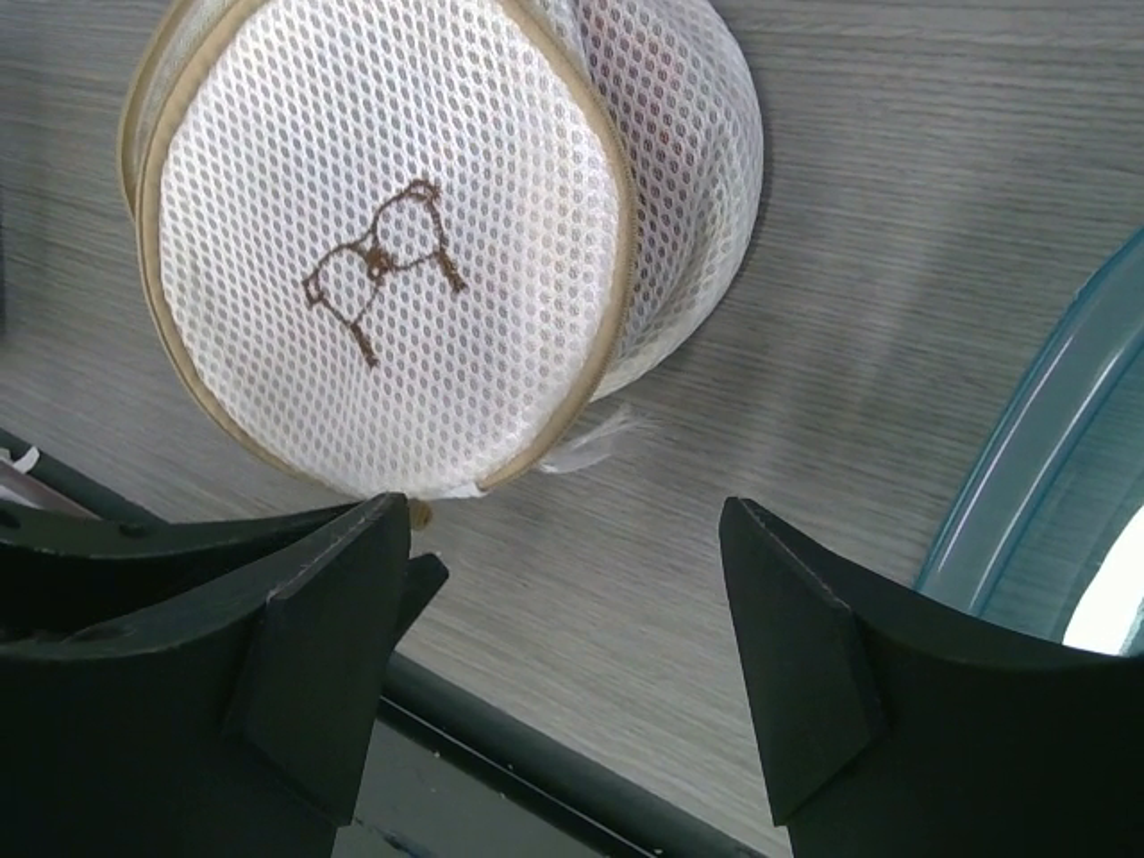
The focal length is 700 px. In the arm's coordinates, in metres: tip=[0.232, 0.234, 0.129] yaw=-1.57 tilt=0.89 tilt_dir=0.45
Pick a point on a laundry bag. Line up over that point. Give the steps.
Laundry bag: at (431, 222)
Spot straight below the gripper: (718, 452)
Gap right in the image ≈ -0.055 m
Gap up in the image ≈ 0.070 m
Image right, in the arm's axes = (cos(yaw), sin(yaw)) = (cos(-1.57), sin(-1.57)) = (0.001, -1.000)
Image up, in the arm's axes = (-sin(yaw), cos(yaw)) = (1.000, 0.001)
Move = gap right × image right + gap up × image up = -0.055 × (0.001, -1.000) + 0.070 × (1.000, 0.001) = (0.070, 0.055) m
Target = tip + move = (0.232, 0.234) + (0.070, 0.055) = (0.302, 0.289) m
Length of the move = √(0.070² + 0.055²) = 0.089 m
Lined up before moving (within 0.02 m)? 0.089 ≥ 0.02, so no
